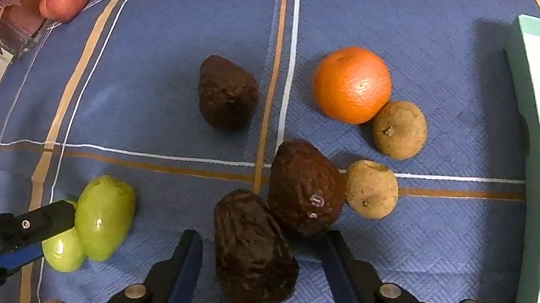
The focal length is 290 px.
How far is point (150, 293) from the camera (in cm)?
7.3
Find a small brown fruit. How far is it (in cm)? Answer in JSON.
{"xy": [399, 130], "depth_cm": 11.4}
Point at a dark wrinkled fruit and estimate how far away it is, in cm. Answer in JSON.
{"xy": [256, 265], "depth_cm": 10.0}
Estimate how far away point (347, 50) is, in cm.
12.5
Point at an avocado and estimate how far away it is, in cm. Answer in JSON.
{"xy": [306, 187], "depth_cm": 11.1}
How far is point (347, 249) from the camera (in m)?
0.096
